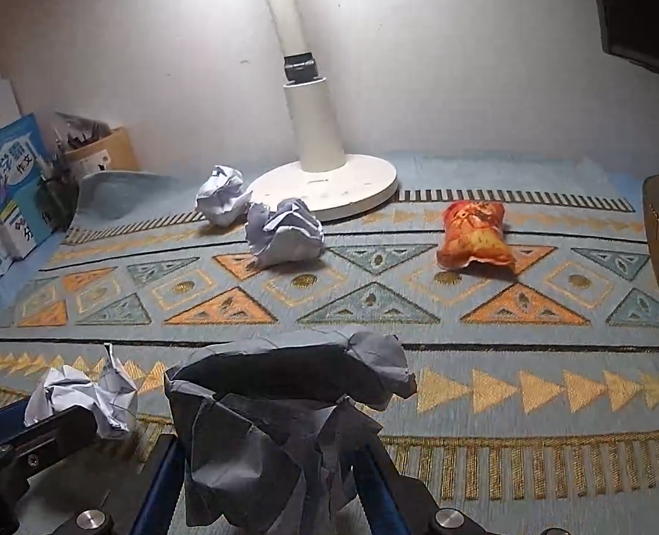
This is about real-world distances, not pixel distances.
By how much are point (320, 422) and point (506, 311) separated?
167 mm

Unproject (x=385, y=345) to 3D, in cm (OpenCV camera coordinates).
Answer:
(1.5, 2.1, 10.2)

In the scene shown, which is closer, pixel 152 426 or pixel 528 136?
pixel 152 426

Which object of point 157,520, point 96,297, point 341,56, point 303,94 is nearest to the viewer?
point 157,520

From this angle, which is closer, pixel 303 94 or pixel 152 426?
pixel 152 426

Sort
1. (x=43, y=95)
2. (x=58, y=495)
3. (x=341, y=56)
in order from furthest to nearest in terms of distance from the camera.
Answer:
(x=43, y=95), (x=341, y=56), (x=58, y=495)

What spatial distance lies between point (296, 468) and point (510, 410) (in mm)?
118

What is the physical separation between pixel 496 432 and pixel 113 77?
585mm

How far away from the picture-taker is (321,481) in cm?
9.4

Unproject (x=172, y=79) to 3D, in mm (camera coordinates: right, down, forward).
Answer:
(-192, -260, 443)

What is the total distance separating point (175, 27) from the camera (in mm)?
402

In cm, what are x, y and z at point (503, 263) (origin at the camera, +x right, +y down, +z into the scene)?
(11.5, -0.7, 23.9)

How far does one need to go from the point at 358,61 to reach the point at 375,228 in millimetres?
224

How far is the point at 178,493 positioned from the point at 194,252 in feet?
0.907

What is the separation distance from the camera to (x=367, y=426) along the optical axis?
102mm

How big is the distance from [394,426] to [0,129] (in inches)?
25.18

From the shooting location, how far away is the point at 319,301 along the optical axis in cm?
25.1

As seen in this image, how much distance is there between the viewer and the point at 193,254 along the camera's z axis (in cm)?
33.7

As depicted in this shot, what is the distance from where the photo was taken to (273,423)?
0.311ft

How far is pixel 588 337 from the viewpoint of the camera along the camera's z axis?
0.190 m

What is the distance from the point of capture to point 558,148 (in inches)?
16.03

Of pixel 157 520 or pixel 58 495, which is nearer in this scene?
pixel 157 520

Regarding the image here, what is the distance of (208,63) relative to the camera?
0.429 m
